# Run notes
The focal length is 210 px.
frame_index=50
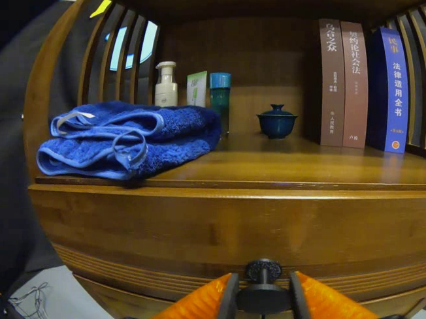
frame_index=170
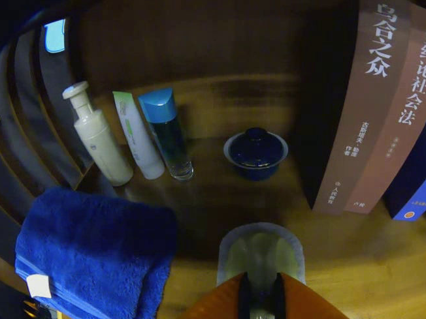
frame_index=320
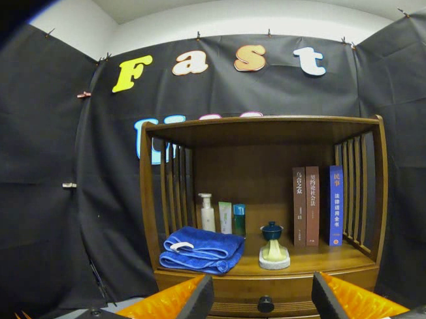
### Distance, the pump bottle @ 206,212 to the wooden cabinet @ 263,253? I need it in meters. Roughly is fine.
around 0.27 metres

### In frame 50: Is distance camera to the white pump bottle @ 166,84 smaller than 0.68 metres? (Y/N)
Y

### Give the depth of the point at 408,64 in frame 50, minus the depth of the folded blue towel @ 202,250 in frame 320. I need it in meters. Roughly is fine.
-0.23 metres

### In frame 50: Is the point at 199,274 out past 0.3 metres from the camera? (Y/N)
N

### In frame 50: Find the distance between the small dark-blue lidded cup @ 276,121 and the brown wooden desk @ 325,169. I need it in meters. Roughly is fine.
around 0.21 metres

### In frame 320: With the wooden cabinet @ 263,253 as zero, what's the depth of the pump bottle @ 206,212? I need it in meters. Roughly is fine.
around 0.22 metres

